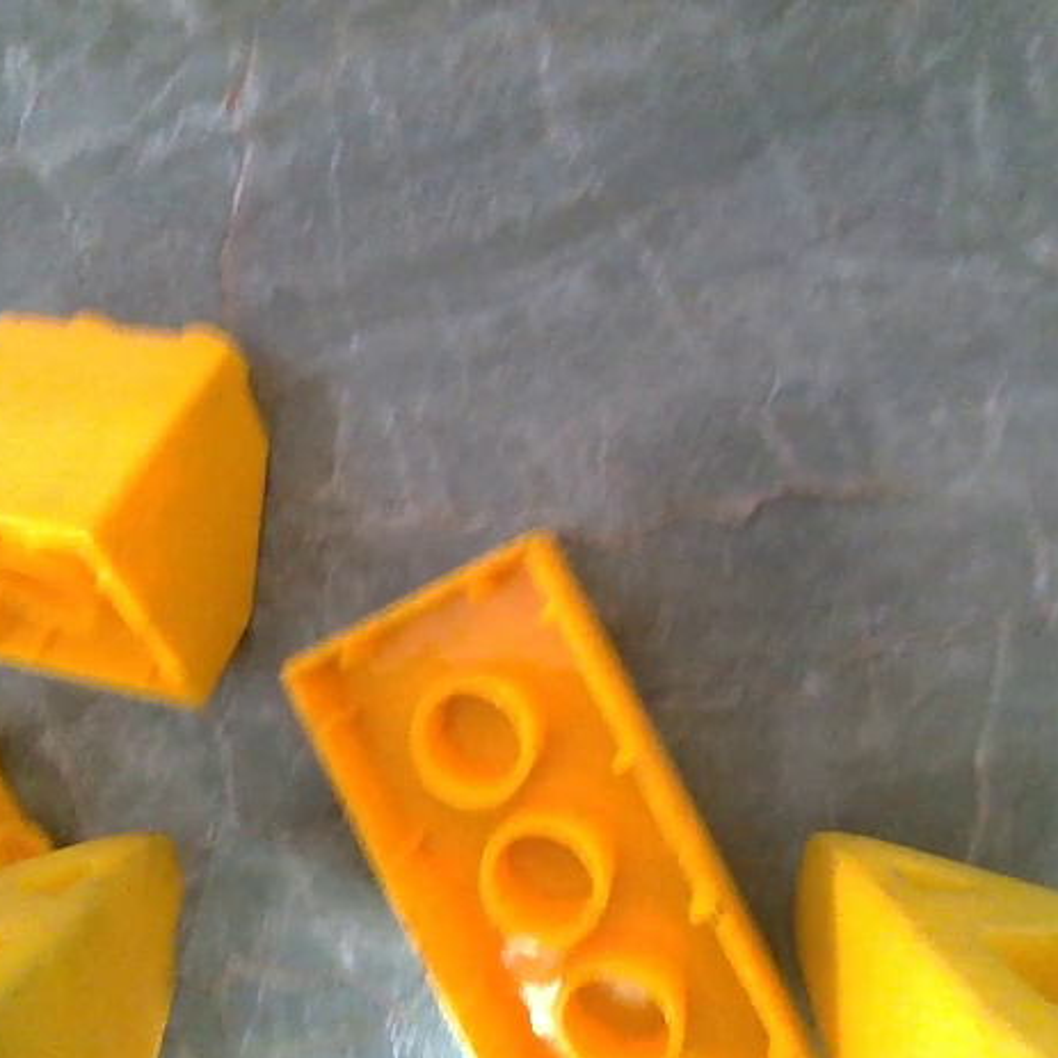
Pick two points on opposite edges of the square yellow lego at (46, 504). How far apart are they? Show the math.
True span ~ 4.3 cm
Edges: (30, 666), (66, 321)
Span in pixels = sqrt((66 - 30)**2 + (666 - 321)**2) = 347 px
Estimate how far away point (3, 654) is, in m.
0.11
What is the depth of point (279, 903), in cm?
11.2
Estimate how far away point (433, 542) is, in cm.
10.5
